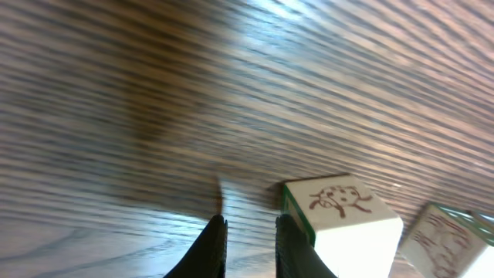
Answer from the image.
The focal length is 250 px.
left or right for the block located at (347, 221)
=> right
